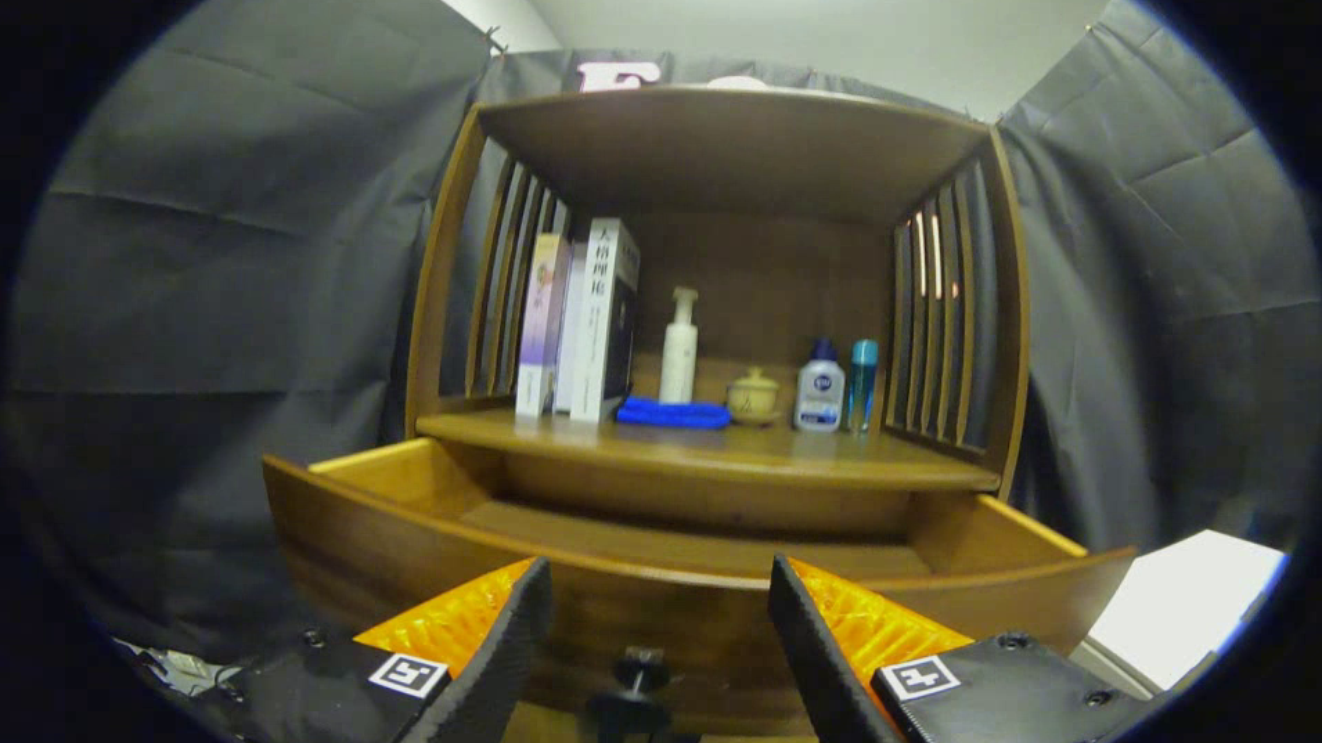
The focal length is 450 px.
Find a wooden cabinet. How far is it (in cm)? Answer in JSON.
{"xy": [732, 285], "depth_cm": 67.8}
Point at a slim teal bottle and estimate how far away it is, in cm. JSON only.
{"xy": [864, 382], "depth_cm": 56.9}
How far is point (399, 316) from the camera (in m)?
0.855
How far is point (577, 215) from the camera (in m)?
0.690
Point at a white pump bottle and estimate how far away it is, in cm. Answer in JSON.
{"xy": [680, 347], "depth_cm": 58.4}
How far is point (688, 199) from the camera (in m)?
0.625
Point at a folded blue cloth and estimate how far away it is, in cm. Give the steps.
Pixel: (673, 414)
Endpoints: (617, 409), (731, 419)
Span in pixels = √((731 − 617)² + (419 − 409)²) = 114 px
Physical span ≈ 13.4 cm
Distance = focal length × physical span ÷ span in pixels = 450 × 13.4 ÷ 114 = 52.9 cm
